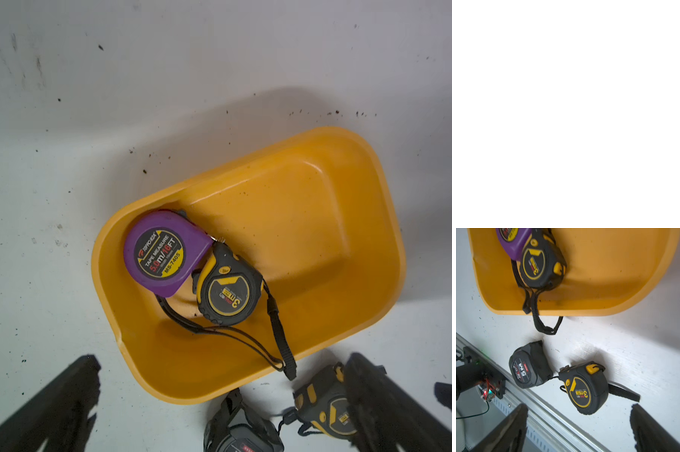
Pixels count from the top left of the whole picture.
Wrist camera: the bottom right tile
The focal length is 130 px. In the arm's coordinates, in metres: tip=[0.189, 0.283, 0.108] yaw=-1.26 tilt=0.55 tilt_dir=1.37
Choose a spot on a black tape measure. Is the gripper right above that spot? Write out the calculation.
Black tape measure: at (528, 367)
Spot straight below the gripper: (610, 363)
Error right in the image ≈ -0.126 m
Error up in the image ≈ -0.017 m
Image right, in the arm's axes = (cos(yaw), sin(yaw)) = (cos(-1.26), sin(-1.26)) = (0.306, -0.952)
Image up, in the arm's axes = (-sin(yaw), cos(yaw)) = (0.952, 0.306)
Move = error right · image right + error up · image up = -0.126 · (0.306, -0.952) + (-0.017) · (0.952, 0.306) = (-0.055, 0.115) m
Target = tip + move = (0.189, 0.283) + (-0.055, 0.115) = (0.134, 0.398) m
Length of the move = √((-0.055)² + 0.115²) = 0.127 m
Lined up (within 0.02 m)? 0.127 ≥ 0.02, so no
